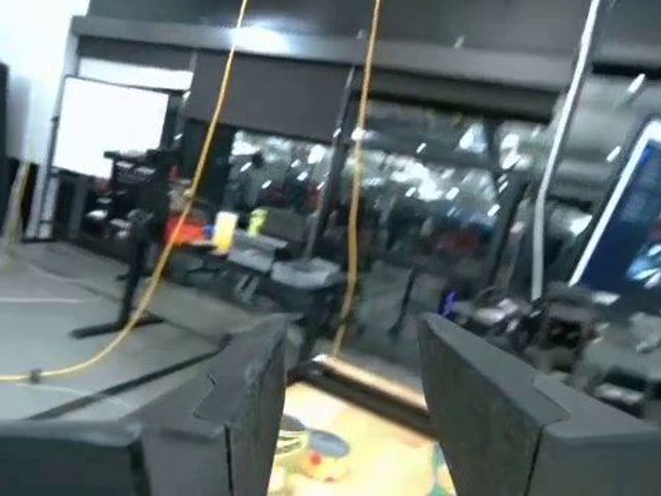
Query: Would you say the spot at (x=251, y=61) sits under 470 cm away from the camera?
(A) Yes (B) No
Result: (A)
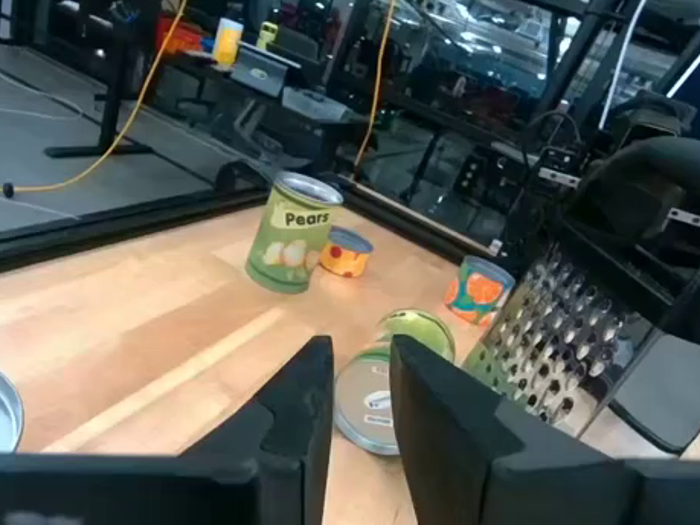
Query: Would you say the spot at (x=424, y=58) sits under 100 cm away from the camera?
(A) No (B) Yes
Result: (A)
